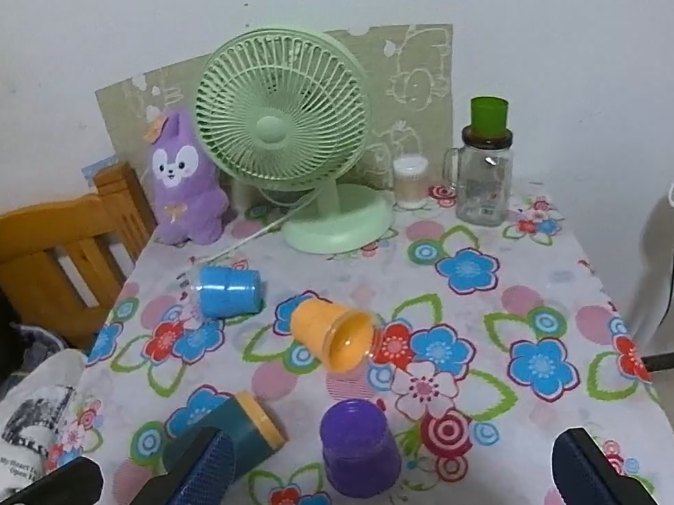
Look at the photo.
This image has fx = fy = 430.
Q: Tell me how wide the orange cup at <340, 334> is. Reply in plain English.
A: The estimated width of the orange cup at <340, 334> is 61 mm.
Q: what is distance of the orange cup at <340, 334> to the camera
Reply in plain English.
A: Looking through the camera, the orange cup at <340, 334> is about 441 mm away.
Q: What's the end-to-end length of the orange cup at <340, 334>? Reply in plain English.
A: The longest visible dimension of the orange cup at <340, 334> is 88 mm.
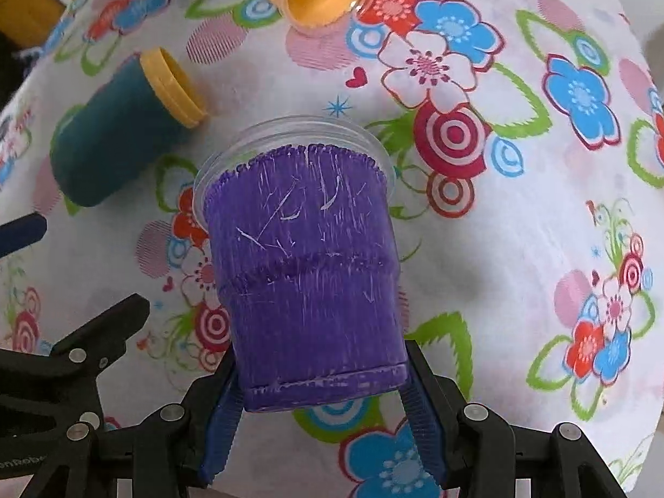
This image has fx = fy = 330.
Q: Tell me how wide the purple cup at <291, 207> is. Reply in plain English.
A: The estimated width of the purple cup at <291, 207> is 55 mm.
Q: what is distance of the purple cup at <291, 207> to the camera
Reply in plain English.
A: Looking through the camera, the purple cup at <291, 207> is about 88 mm away.
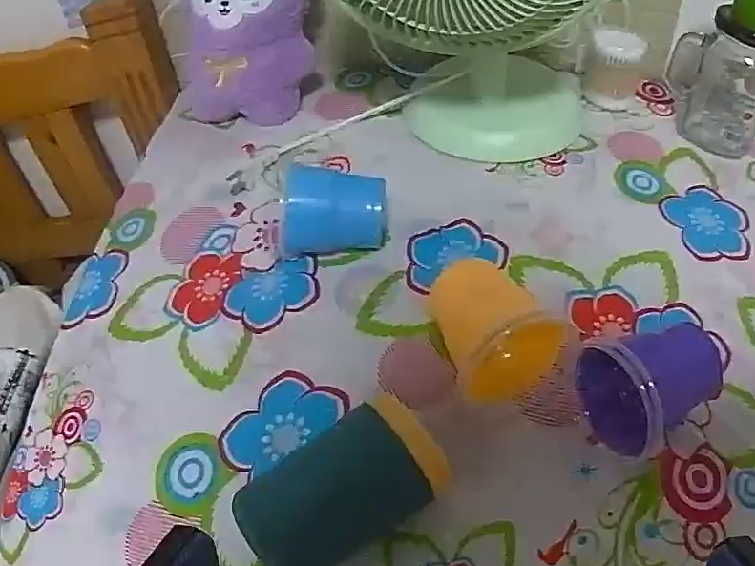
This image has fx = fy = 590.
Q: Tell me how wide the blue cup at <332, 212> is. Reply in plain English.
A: The estimated width of the blue cup at <332, 212> is 74 mm.
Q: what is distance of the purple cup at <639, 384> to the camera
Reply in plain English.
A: Looking through the camera, the purple cup at <639, 384> is about 296 mm away.
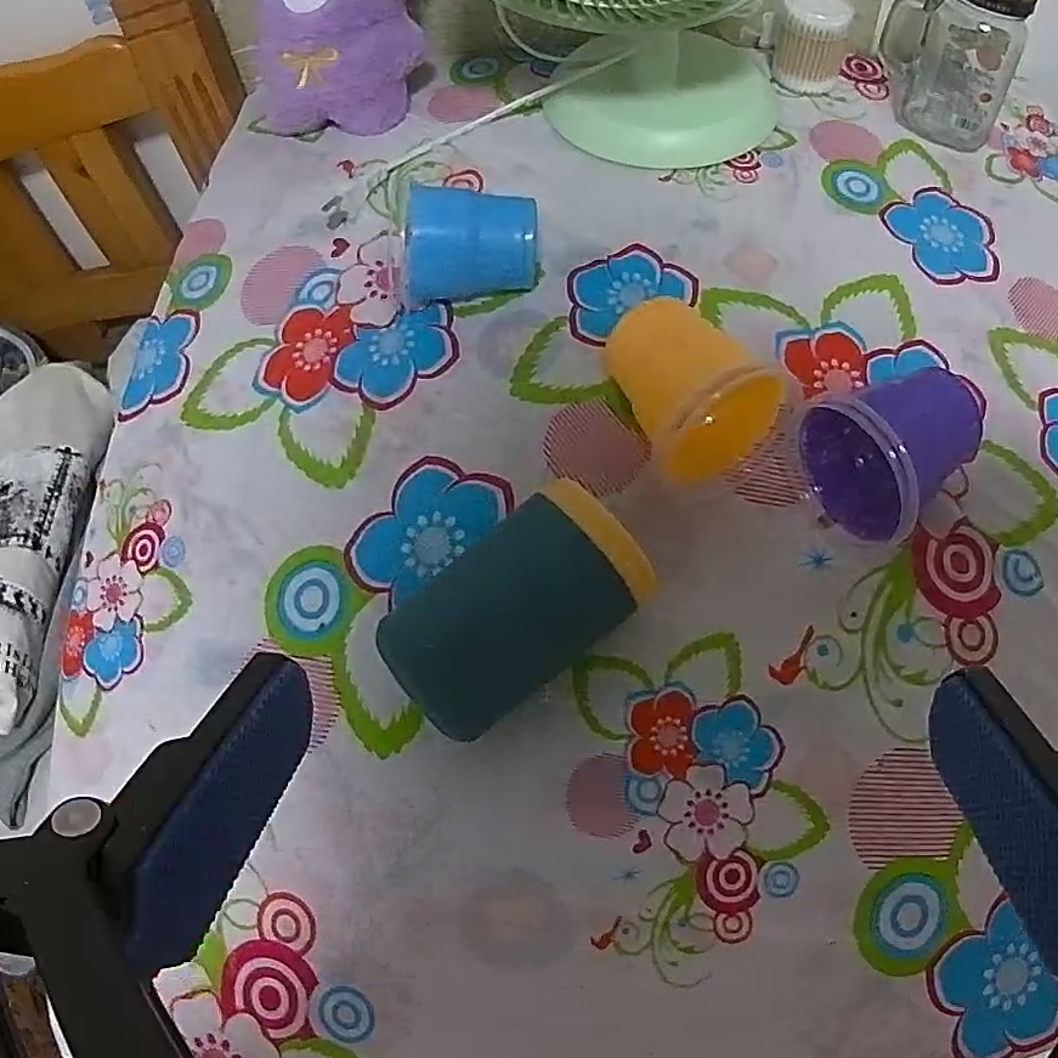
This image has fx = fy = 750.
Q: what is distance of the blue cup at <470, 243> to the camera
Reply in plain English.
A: Looking through the camera, the blue cup at <470, 243> is about 384 mm away.
